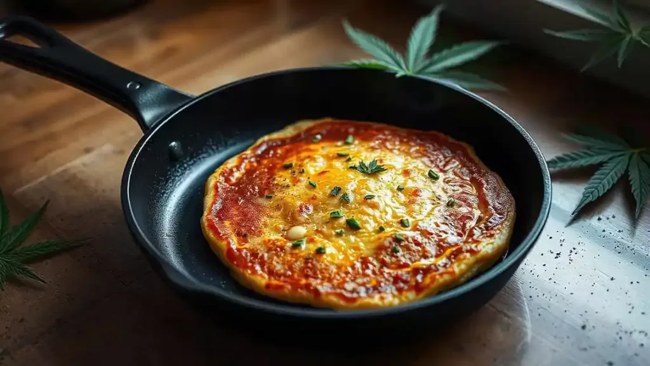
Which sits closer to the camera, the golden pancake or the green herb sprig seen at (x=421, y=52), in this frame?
The golden pancake.

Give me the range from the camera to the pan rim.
491 millimeters.

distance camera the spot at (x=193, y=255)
605 millimeters.

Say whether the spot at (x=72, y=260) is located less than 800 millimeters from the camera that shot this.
Yes.

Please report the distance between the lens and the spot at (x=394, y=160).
649 millimeters.

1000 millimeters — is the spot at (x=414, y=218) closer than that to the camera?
Yes.

